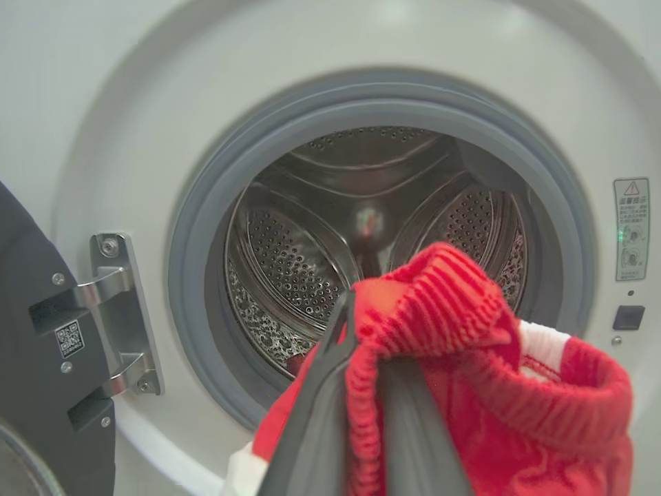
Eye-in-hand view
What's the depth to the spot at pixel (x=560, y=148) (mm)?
The spot at pixel (x=560, y=148) sits 197mm from the camera.
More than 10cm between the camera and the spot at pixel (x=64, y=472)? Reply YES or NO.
YES
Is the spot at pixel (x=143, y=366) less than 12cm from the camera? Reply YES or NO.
NO
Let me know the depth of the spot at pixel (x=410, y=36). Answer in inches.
The range from the camera to the spot at pixel (x=410, y=36) is 7.3in.
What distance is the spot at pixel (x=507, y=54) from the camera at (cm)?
Along the camera's viewing axis, the spot at pixel (x=507, y=54) is 18.2cm out.
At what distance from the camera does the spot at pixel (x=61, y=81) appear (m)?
Relative to the camera, the spot at pixel (x=61, y=81) sits at a depth of 0.195m.
